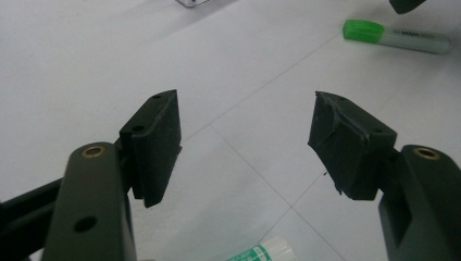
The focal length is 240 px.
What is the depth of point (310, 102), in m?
0.223
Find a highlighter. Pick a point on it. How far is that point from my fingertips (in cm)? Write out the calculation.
Where the fingertips would meet: at (240, 120), depth ≈ 10.8 cm
Highlighter: at (397, 37), depth ≈ 26.9 cm
Ahead = object depth - fingertip depth = 26.9 - 10.8 = 16.1 cm
Right of the fingertips ≈ 18.7 cm
Down from the fingertips ≈ -10.2 cm
Total distance = √(ahead² + right² + down²) = √(16.1² + 18.7² + (-10.2)²) = 26.7 cm
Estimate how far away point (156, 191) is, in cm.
8.7
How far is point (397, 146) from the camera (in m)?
0.205
